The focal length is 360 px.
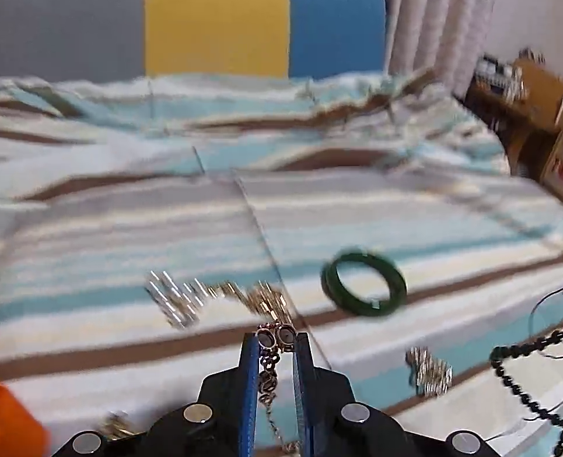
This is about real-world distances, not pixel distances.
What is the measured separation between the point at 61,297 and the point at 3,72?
0.705 m

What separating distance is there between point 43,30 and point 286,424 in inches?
34.31

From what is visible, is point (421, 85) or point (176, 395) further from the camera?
point (421, 85)

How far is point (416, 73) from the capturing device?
959 mm

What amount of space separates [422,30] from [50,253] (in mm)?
1360

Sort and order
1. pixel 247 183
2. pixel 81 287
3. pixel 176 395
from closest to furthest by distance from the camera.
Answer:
pixel 176 395 → pixel 81 287 → pixel 247 183

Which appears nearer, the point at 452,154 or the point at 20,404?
the point at 20,404

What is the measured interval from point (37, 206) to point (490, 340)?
1.500ft

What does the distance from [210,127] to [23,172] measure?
47.3 cm

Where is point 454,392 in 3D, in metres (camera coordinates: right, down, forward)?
(0.129, 0.118, 0.224)

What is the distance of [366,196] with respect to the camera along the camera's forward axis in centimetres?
41.1

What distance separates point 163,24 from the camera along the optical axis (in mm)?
712

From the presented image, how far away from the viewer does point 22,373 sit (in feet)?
0.572

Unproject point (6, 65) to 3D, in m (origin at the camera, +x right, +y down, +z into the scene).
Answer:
(-0.608, -0.382, 0.569)

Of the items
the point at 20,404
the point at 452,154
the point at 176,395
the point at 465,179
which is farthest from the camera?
the point at 452,154

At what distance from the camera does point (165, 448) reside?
0.204 feet

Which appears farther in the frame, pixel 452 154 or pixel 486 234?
pixel 452 154

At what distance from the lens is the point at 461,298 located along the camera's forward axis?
308mm

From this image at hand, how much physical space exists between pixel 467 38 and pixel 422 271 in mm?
1422

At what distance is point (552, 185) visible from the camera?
4.461ft

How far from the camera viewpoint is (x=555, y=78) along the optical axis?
144.2 cm

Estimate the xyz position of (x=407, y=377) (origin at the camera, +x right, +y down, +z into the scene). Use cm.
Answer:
(9.1, 10.5, 23.2)

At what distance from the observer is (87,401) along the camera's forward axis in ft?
0.571
